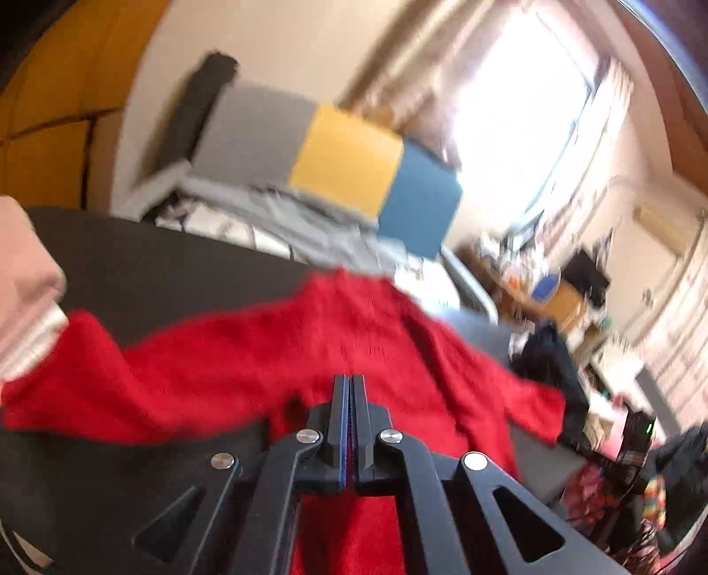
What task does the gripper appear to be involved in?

Handling or folding a red garment

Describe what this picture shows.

A black gripper is held over a red long-sleeved garment spread on a dark surface, in a cluttered room with a grey, yellow and blue backrest and a bright curtained window.

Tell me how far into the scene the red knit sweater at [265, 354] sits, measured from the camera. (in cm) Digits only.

29.2

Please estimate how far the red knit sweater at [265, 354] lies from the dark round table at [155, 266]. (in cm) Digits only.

25.0

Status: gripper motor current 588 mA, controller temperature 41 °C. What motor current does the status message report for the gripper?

588 mA

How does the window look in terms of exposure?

Overexposed, washed out to white

